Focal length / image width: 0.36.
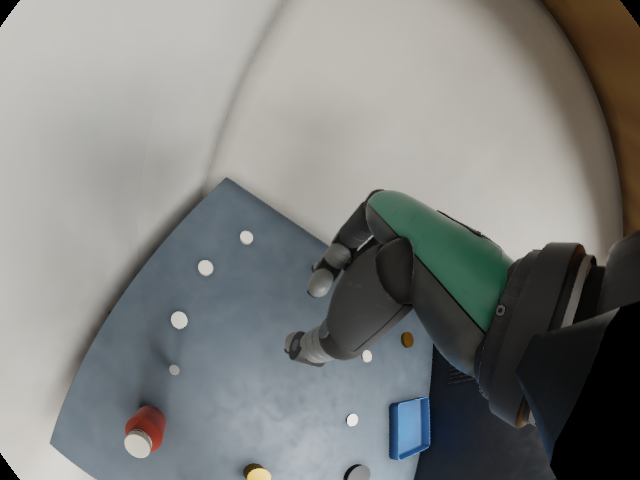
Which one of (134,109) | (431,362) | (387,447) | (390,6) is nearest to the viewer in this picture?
(134,109)

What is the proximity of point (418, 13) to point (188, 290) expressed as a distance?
1.751ft

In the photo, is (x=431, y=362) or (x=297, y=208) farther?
(x=431, y=362)

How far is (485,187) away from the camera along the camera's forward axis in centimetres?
33.1

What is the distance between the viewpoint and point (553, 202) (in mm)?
285

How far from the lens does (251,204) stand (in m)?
0.480

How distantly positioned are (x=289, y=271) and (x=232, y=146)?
0.916ft

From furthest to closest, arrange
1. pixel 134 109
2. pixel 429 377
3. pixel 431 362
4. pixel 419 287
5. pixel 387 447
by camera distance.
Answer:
pixel 431 362 > pixel 429 377 > pixel 387 447 > pixel 134 109 > pixel 419 287

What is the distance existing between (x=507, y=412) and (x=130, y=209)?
1.335 ft

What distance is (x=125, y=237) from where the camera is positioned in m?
0.278

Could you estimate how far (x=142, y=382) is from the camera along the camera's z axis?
0.694 feet

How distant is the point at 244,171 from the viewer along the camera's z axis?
0.459 metres

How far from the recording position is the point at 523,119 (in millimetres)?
226

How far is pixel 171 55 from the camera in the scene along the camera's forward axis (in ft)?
0.478

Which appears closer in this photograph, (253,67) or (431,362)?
(253,67)

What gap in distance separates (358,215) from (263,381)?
0.306 m

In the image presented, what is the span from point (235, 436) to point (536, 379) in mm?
384

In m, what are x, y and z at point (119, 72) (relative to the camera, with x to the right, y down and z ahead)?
(-0.168, -0.141, 0.104)

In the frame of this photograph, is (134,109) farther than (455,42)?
No

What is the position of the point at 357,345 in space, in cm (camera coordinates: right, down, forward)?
(1.9, 5.5, 11.1)

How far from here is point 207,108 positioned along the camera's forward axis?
0.294 metres

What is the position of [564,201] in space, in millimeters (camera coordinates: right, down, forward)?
(487, -77, 271)

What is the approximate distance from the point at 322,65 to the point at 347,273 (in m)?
0.324
